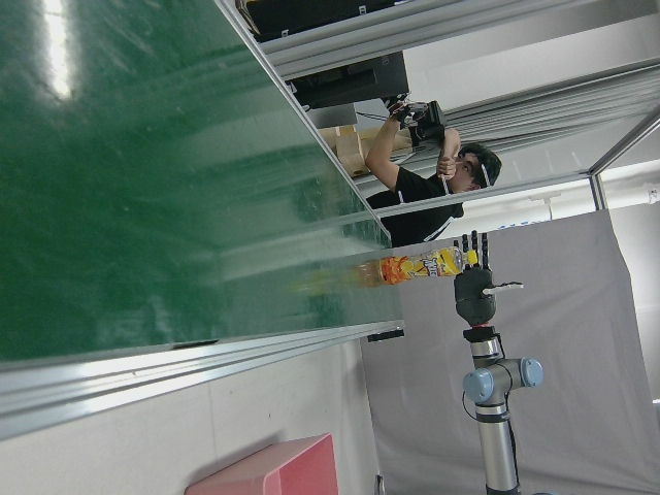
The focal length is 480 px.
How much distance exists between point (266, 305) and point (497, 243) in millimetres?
1525

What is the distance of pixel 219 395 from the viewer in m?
0.677

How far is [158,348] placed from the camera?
0.652 ft

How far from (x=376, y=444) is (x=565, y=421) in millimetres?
648

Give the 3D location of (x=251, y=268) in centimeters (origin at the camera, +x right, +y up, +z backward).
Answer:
(-5.3, -1.4, -31.6)

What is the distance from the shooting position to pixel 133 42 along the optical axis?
21.6cm

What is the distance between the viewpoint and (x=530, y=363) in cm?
125.1

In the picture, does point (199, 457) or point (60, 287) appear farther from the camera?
point (199, 457)

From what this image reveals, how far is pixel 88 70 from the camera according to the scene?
0.182 metres

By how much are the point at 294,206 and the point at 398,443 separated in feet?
4.886

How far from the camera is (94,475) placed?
0.424 m

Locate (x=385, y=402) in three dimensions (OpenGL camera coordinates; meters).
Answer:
(0.195, -0.568, -1.739)

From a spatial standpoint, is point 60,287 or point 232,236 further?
point 232,236

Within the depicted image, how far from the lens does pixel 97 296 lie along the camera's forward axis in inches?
6.57

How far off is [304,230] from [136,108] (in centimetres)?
28.1

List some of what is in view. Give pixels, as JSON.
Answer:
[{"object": "person", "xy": [423, 196]}, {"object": "bottle", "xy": [417, 268]}]

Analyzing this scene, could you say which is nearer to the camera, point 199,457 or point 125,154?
point 125,154

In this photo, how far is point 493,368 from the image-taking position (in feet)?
4.094
